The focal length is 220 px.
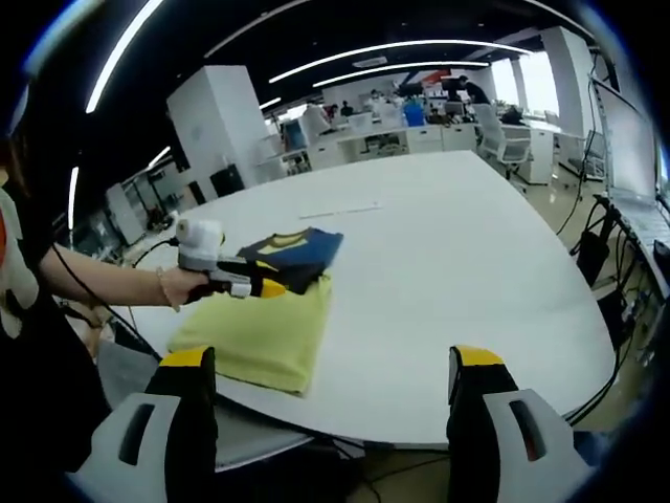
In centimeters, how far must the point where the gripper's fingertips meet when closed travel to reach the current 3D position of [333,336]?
21.3

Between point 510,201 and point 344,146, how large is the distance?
2.41 m

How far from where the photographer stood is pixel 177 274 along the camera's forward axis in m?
0.27

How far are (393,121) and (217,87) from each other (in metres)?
2.41

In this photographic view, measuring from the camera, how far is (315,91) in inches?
204.26

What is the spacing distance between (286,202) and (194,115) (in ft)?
9.54

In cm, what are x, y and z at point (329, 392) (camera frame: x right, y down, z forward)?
(-0.2, 18.4, 25.2)

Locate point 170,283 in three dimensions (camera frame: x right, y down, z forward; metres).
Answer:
(-0.237, 0.045, 0.263)

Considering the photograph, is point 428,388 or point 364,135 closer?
point 428,388

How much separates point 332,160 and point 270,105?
4470 mm

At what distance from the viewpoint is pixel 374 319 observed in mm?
332

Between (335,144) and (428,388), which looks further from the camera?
(335,144)

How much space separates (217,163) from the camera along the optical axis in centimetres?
277.0

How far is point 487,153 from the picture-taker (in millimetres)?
1905

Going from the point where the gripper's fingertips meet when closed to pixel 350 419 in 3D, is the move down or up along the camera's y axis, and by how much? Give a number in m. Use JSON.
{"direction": "down", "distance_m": 0.146}

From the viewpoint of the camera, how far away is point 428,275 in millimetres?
368

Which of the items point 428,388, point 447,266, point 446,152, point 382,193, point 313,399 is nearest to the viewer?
point 428,388

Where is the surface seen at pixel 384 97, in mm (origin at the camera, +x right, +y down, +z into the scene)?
(1457, -4182, 4822)

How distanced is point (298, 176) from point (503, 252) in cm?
113.4

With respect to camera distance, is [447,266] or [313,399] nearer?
[313,399]

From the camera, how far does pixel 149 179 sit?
15.114 ft

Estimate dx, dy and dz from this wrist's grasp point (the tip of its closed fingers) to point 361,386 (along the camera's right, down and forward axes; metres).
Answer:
(0.028, 0.116, 0.120)

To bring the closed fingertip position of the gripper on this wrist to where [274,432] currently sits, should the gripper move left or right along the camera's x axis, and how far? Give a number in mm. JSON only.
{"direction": "left", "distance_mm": 85}

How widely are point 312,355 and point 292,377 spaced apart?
0.05 m

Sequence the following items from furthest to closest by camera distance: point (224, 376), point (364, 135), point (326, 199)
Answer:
point (364, 135), point (326, 199), point (224, 376)

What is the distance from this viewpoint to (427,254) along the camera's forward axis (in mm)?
413

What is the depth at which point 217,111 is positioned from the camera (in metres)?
2.26
